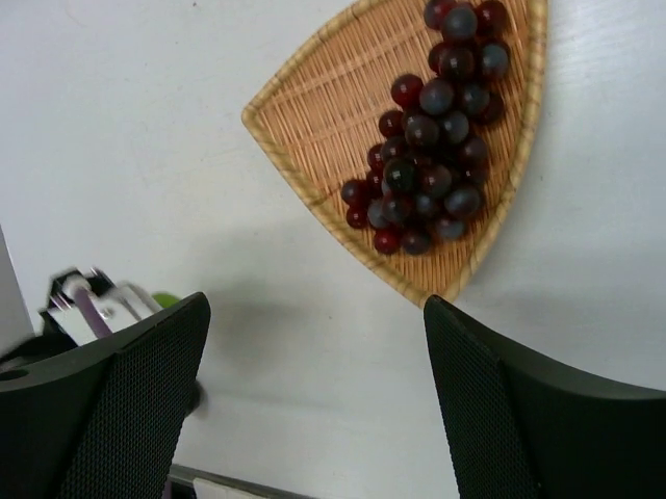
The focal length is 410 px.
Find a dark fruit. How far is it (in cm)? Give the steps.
Pixel: (408, 85)
Endpoints: (401, 107), (410, 74)
Size in pixels = √((410 - 401)² + (107 - 74)²) = 34 px
Actual size ≈ 2.0 cm
Depth = focal length · actual size / size in pixels = 410 · 2.0 / 34 = 24.1 cm
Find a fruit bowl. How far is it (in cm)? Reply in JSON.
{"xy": [313, 116], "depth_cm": 32.8}
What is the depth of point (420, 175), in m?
0.24
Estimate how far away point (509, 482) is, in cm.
7.9
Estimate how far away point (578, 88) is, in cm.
25.6
